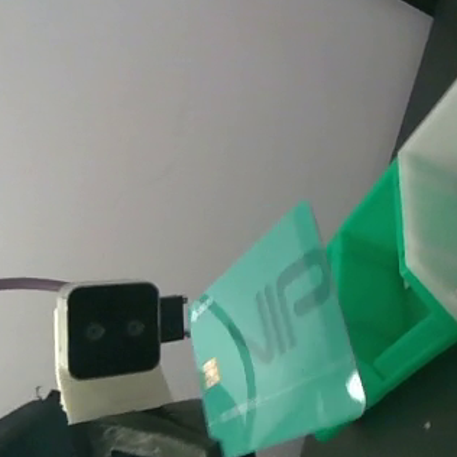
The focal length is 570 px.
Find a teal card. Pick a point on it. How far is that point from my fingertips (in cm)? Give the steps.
Where the fingertips would meet: at (314, 428), depth ≈ 9.6 cm
Teal card: at (269, 337), depth ≈ 15.7 cm
Forward = object depth − fingertip depth = 15.7 − 9.6 = 6.1 cm
Right of the fingertips ≈ -1.1 cm
Down from the fingertips ≈ -0.4 cm
Straight-line distance = √(forward² + right² + down²) = √(6.1² + (-1.1)² + (-0.4)²) = 6.2 cm
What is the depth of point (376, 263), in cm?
59.6
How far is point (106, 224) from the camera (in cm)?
70.7
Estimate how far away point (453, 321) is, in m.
0.43
